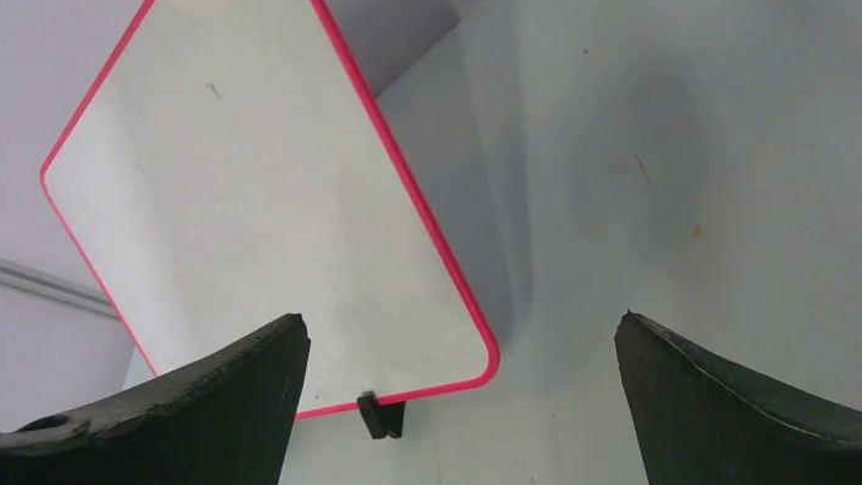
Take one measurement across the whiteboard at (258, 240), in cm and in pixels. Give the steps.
Real size ~ 29.1 cm
Edge pixels: (140, 10), (345, 408)
Apparent size = sqrt((345 - 140)**2 + (408 - 10)**2) = 448 px
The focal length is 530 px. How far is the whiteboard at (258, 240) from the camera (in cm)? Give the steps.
Depth = focal length * real size / apparent size = 530 * 29.1 / 448 = 34.4 cm
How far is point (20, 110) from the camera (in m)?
0.624
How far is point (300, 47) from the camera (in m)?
0.272
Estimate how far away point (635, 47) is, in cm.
36.2
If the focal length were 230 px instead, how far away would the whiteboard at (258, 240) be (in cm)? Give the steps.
Depth = focal length * real size / apparent size = 230 * 29.1 / 448 = 14.9 cm
